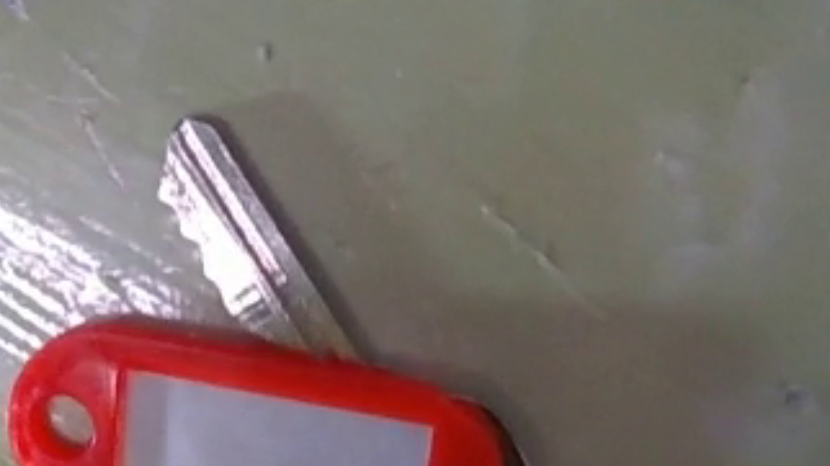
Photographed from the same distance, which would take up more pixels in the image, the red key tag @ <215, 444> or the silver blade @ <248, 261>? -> the red key tag
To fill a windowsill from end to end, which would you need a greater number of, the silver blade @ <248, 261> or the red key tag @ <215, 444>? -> the silver blade
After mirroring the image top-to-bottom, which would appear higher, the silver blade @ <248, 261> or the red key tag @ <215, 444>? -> the red key tag
